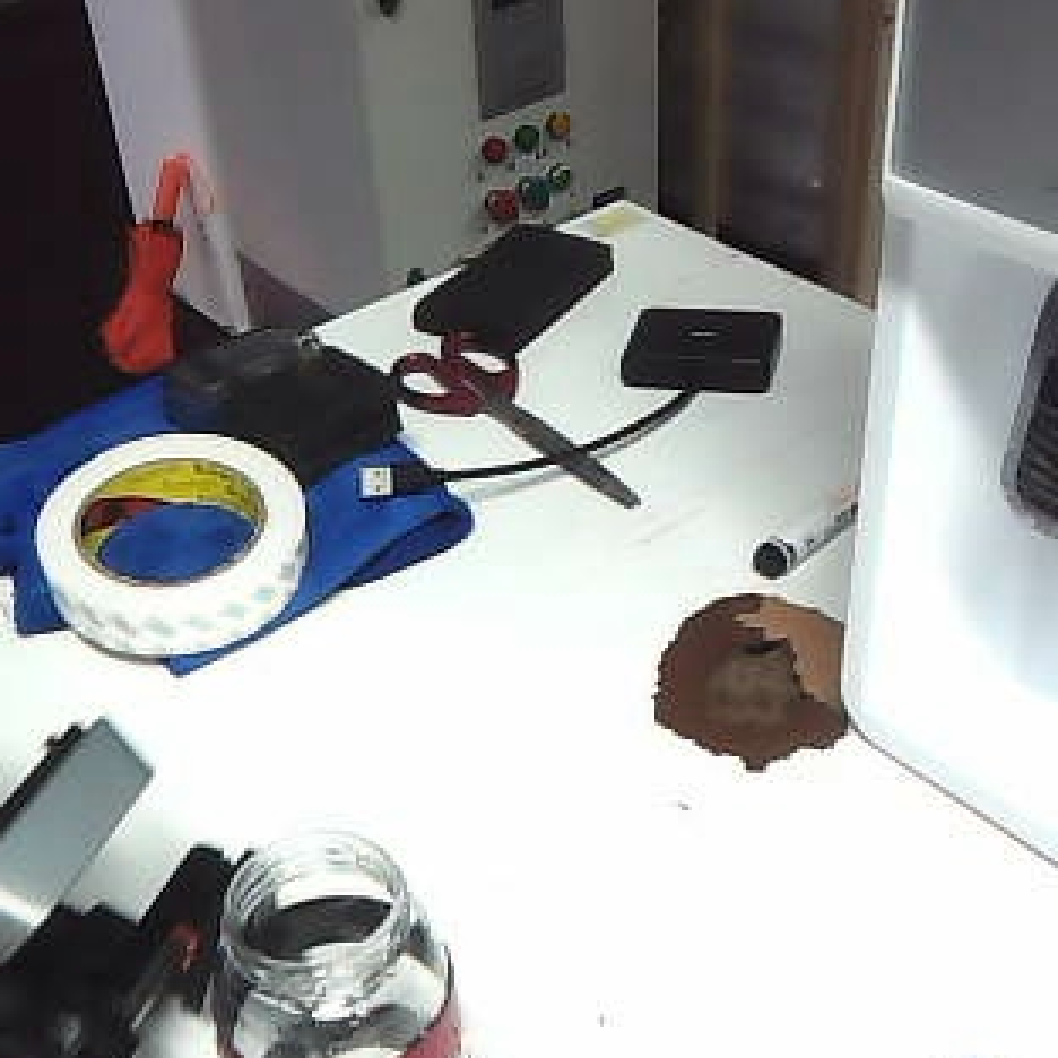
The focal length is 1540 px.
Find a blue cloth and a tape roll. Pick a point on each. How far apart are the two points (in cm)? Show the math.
Blue cloth: pixel (364, 540), depth ≈ 69.0 cm
Tape roll: pixel (123, 615), depth ≈ 64.8 cm
Gap in the image plane ≈ 10.6 cm
Depth gap = 69.0 - 64.8 = 4.2 cm
Distance = sqrt(gap in the image plane^2 + depth gap^2) = sqrt(10.6^2 + 4.2^2) = 11.4 cm
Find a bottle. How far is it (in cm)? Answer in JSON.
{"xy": [334, 1008], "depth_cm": 37.5}
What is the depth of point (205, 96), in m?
2.362
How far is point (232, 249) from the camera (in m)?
2.553
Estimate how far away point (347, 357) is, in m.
0.759
